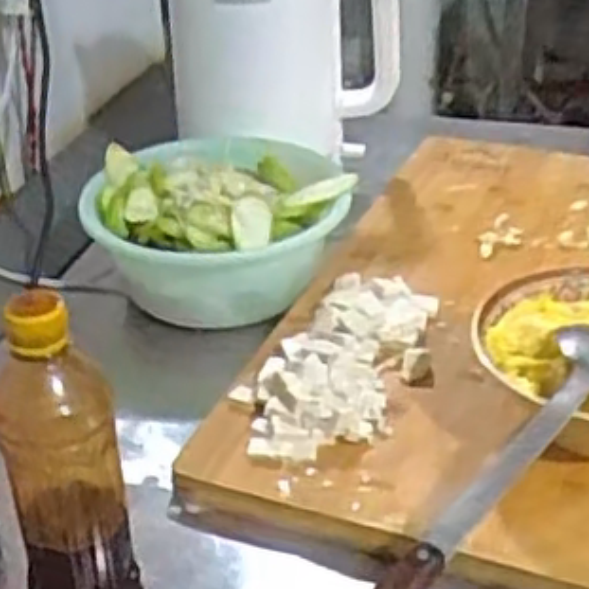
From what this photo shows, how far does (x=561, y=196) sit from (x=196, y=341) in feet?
1.196

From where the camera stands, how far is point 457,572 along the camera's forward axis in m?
0.652

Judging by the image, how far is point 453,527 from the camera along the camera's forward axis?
63.1 centimetres

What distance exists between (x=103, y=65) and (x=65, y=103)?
9.4cm

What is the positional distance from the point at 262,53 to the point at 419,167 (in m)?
0.188

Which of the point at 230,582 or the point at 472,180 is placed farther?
the point at 472,180

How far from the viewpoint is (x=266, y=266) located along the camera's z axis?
0.853 m

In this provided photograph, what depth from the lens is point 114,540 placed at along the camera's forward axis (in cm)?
59.7

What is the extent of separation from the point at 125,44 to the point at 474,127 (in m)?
0.418

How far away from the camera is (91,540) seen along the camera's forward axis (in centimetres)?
58.9

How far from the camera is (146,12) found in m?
1.538

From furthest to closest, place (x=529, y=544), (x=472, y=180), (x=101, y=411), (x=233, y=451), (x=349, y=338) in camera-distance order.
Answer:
(x=472, y=180) → (x=349, y=338) → (x=233, y=451) → (x=529, y=544) → (x=101, y=411)

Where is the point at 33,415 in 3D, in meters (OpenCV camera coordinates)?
(-0.131, 0.061, 0.550)

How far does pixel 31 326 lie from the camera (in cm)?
53.2

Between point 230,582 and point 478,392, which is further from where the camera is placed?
point 478,392

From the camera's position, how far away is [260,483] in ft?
2.295

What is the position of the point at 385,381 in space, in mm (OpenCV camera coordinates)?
(63, 62, 787)

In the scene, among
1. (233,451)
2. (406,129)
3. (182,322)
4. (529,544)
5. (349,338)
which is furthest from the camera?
(406,129)

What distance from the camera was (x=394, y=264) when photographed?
92.8 centimetres

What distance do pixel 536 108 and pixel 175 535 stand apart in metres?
1.515

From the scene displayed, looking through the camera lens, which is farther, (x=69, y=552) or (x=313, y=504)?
(x=313, y=504)

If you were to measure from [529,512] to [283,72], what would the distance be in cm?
50.6

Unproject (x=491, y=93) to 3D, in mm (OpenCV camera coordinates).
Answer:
(352, -359, 2063)
